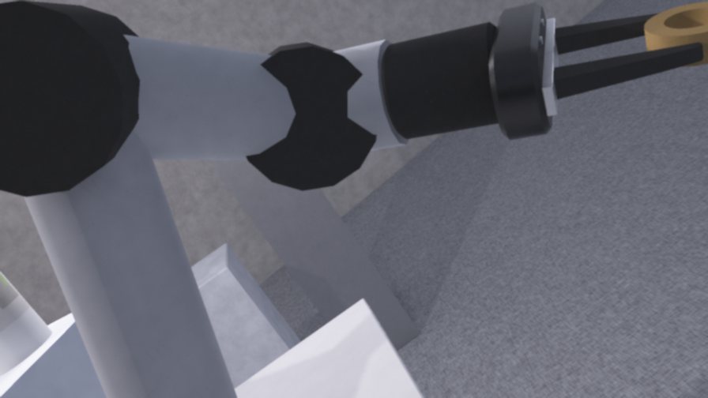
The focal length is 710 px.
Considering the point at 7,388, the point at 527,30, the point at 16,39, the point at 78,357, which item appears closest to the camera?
the point at 16,39

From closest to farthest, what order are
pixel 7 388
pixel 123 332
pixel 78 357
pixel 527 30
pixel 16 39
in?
pixel 16 39
pixel 123 332
pixel 527 30
pixel 7 388
pixel 78 357

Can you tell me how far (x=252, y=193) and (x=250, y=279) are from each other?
0.923 ft

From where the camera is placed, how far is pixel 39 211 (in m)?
0.379

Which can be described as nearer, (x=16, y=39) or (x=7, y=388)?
(x=16, y=39)

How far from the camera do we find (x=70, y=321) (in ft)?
2.658

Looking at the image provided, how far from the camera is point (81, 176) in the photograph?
35.4 cm

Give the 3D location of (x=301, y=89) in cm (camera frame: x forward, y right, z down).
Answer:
(45.7, -3.4, -7.1)

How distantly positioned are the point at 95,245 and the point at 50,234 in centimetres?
2.6

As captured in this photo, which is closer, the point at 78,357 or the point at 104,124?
the point at 104,124

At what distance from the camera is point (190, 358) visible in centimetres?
41.0

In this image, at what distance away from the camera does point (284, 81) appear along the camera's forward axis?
0.455 metres

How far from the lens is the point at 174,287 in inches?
15.92

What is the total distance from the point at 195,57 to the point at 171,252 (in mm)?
116

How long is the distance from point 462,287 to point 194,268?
99.2 cm

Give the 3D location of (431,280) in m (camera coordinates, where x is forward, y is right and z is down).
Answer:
(2.839, 0.313, 0.329)

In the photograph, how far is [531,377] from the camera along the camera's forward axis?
1.949 metres

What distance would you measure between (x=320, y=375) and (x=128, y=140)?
0.652m

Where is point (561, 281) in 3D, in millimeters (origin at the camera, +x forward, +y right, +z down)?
(2276, 669, 266)

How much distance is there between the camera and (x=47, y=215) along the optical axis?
14.80 inches

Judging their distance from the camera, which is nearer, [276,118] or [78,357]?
[276,118]

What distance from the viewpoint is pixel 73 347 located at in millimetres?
775

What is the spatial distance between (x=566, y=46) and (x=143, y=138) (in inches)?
10.92
